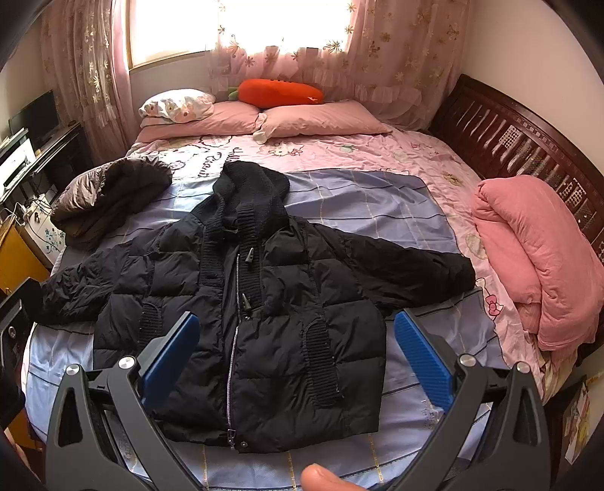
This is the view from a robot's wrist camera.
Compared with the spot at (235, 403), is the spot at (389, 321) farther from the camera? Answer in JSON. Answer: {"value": true}
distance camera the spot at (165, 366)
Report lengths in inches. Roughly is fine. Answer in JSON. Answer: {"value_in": 3}
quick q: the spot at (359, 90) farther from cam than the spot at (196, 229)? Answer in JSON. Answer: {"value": true}
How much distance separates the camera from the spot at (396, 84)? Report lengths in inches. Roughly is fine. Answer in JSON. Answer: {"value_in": 43}
